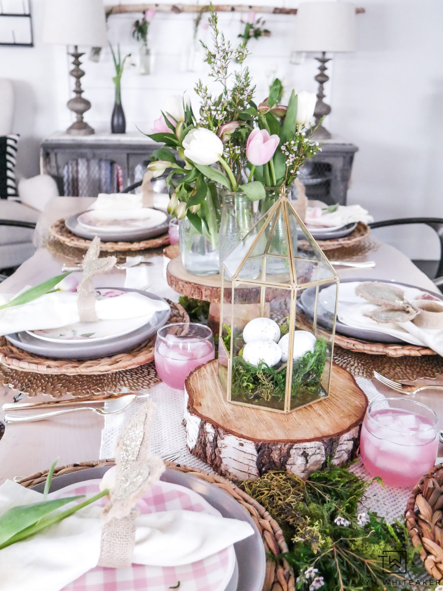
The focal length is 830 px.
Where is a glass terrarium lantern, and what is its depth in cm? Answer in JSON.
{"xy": [277, 315], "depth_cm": 126.0}
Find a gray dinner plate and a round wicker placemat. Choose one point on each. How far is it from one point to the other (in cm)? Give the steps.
Gray dinner plate: pixel (97, 346), depth ≈ 135.4 cm
Round wicker placemat: pixel (366, 343), depth ≈ 142.1 cm
Difference in the image plane ≈ 45.0 cm
Depth difference = 142.1 − 135.4 = 6.7 cm
Total distance = √(difference in the image plane² + depth difference²) = √(45.0² + 6.7²) = 45.5 cm
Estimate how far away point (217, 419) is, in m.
1.15
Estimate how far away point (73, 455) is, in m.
1.17
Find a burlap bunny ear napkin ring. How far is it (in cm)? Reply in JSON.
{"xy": [129, 489], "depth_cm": 87.7}
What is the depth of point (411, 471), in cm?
110.8
